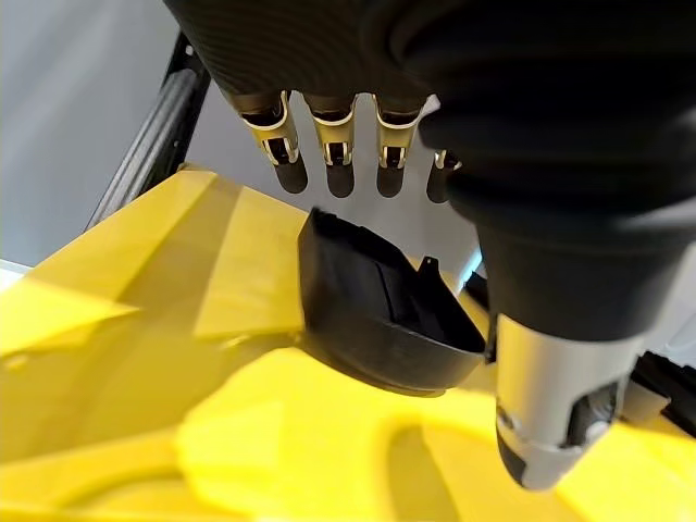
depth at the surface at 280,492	126 mm.
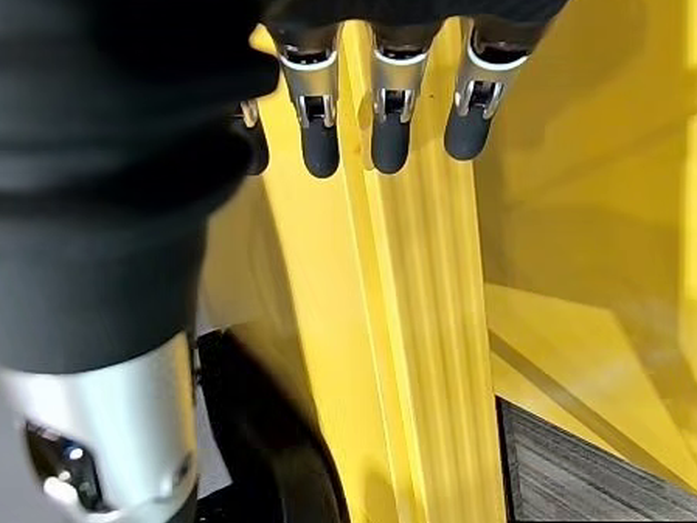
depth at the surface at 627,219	437 mm.
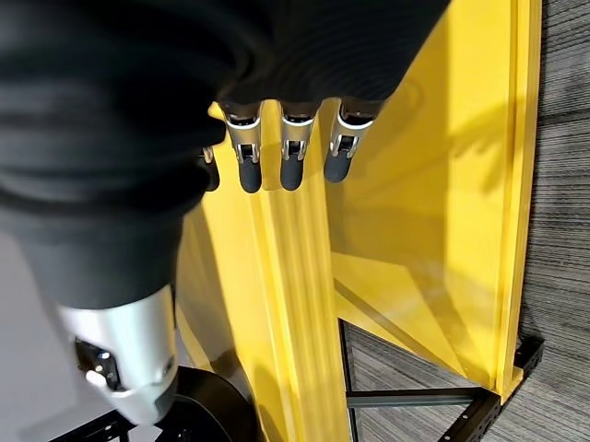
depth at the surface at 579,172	412 mm.
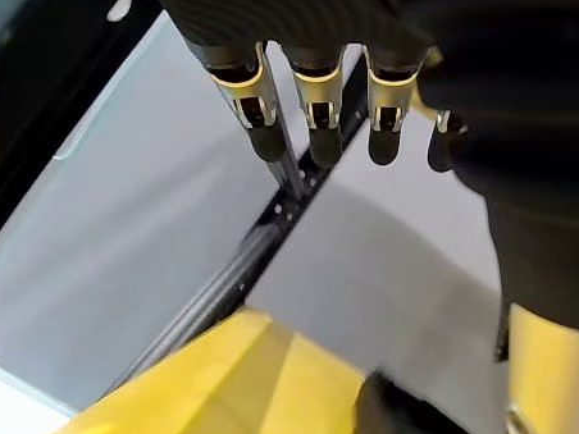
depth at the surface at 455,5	52 mm.
